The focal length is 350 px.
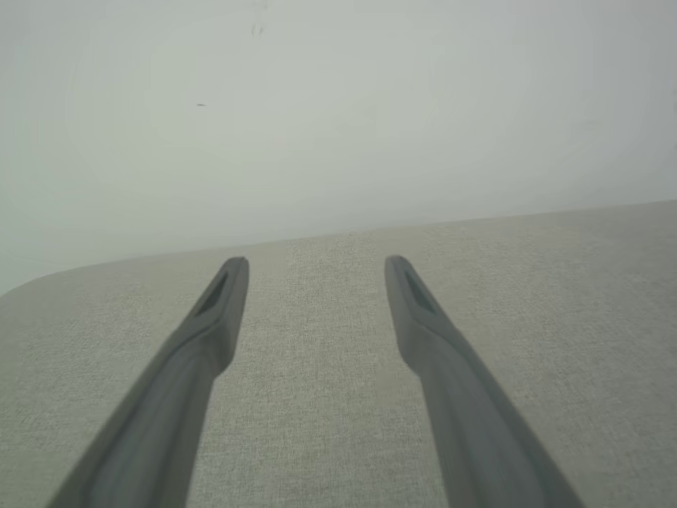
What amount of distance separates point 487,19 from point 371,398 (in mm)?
553

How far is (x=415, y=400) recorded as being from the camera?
0.720 feet

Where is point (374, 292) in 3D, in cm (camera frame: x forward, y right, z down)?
(31.8, 3.3, 3.5)

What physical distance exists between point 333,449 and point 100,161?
0.59 m

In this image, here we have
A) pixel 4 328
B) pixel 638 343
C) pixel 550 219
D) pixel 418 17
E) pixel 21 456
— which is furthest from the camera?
pixel 418 17

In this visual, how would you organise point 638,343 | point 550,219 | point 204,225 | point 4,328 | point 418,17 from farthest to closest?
point 204,225
point 418,17
point 550,219
point 4,328
point 638,343

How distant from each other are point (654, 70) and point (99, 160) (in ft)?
3.07

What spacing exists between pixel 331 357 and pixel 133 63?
520 mm

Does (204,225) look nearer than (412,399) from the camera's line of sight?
No

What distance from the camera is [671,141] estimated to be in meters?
0.61

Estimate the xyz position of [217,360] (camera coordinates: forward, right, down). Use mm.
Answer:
(83, -29, 26)

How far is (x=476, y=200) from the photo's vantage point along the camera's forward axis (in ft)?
2.09

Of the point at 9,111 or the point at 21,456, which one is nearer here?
the point at 21,456

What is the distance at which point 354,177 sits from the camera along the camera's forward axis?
1.960ft

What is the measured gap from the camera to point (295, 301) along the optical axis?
1.038 feet

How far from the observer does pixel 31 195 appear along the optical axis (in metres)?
0.57

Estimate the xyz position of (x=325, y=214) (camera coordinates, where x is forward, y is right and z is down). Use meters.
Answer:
(0.627, -0.023, -0.073)

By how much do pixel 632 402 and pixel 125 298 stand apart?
43.1 cm

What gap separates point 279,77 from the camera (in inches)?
20.07

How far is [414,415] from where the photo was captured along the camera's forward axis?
211 mm

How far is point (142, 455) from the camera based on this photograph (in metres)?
0.06

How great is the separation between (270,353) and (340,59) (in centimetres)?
44.4

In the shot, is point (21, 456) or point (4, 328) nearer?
point (21, 456)
